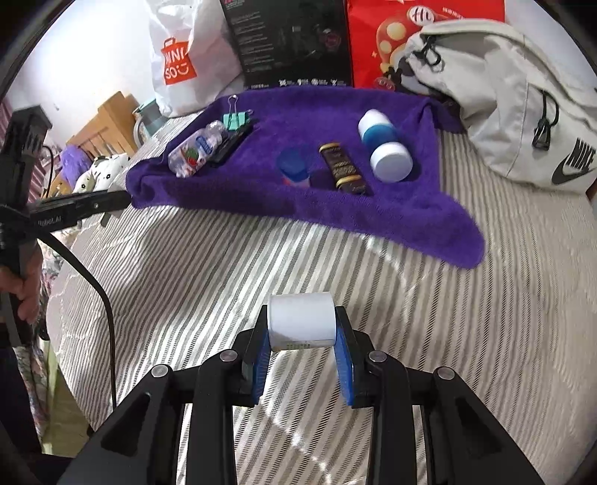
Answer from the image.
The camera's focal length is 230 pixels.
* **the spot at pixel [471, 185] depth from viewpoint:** 18.5 cm
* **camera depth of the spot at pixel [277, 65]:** 30.5 cm
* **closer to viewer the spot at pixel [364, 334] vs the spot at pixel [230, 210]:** The spot at pixel [364, 334]
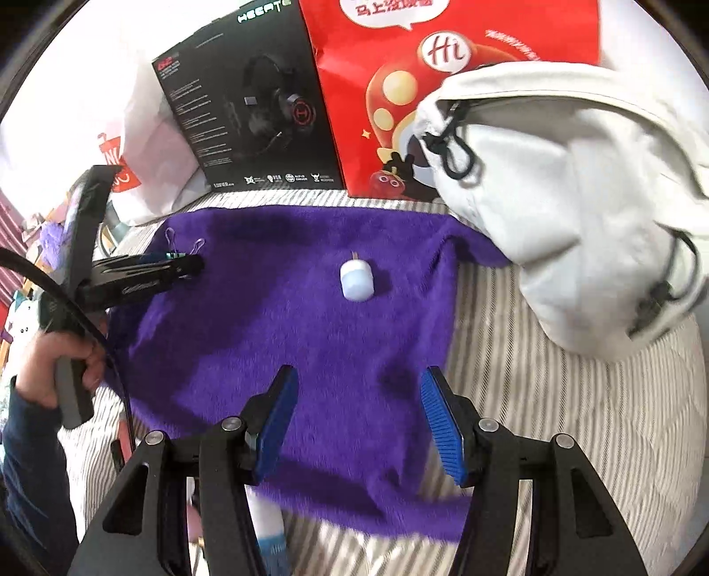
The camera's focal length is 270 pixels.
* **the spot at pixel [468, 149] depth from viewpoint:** 12.0 cm
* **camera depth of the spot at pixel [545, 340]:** 16.9 cm
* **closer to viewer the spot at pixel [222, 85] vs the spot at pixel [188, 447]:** The spot at pixel [188, 447]
